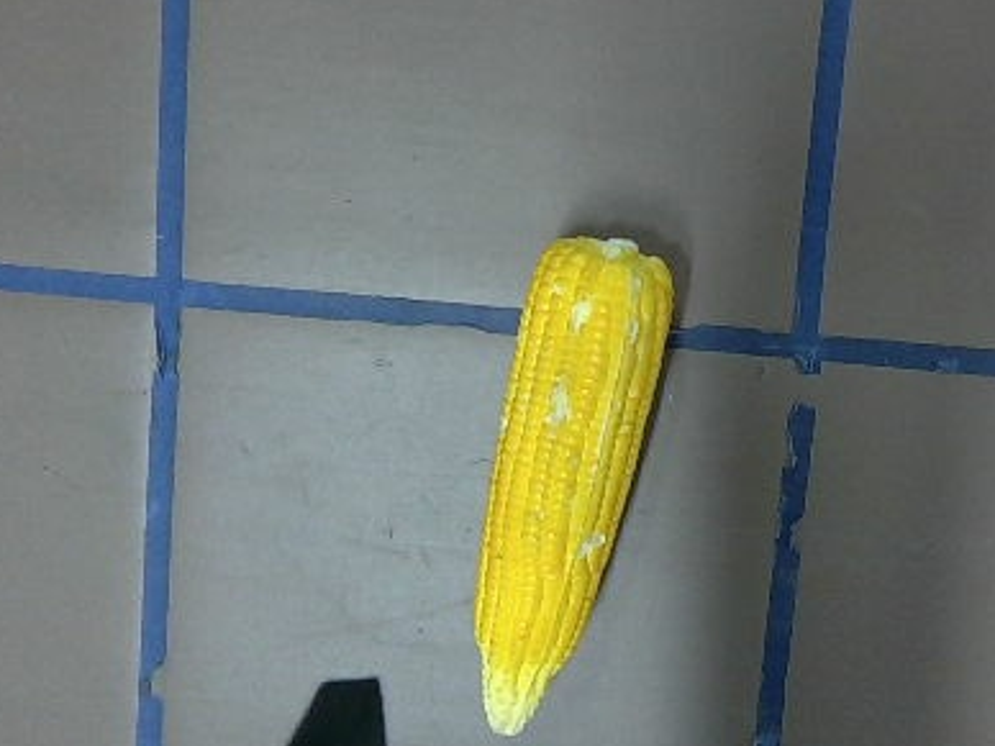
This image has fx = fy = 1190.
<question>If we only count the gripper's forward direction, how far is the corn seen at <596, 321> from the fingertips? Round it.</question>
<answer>24 cm</answer>
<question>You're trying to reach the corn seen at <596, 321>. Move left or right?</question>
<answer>Left</answer>
